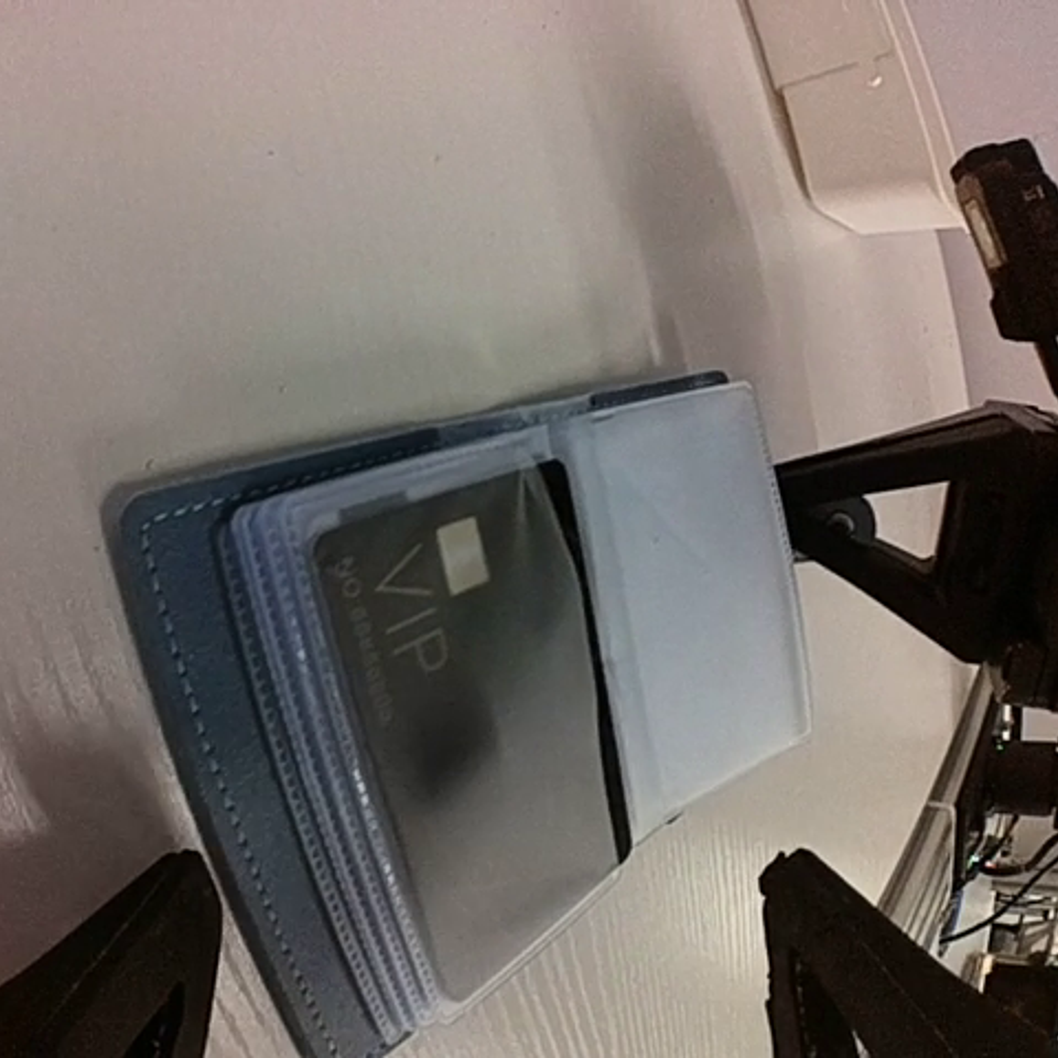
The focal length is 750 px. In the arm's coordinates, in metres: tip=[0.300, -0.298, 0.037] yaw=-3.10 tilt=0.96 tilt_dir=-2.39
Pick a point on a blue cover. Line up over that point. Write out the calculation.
Blue cover: at (181, 585)
Going straight down, the gripper lands at: (395, 872)
Gap right in the picture ≈ -0.029 m
Gap up in the picture ≈ 0.043 m
Picture right, in the arm's axes = (cos(yaw), sin(yaw)) = (cos(-3.10), sin(-3.10)) = (-0.999, -0.042)
Picture up, in the arm's axes = (-sin(yaw), cos(yaw)) = (0.042, -0.999)
Move = gap right * picture right + gap up * picture up = -0.029 * (-0.999, -0.042) + 0.043 * (0.042, -0.999) = (0.031, -0.042) m
Target = tip + move = (0.300, -0.298) + (0.031, -0.042) = (0.331, -0.340) m
Distance to move = sqrt(0.031^2 + (-0.042)^2) = 0.052 m
Lined up before the move (within 0.02 m)? 0.052 >= 0.02, so no
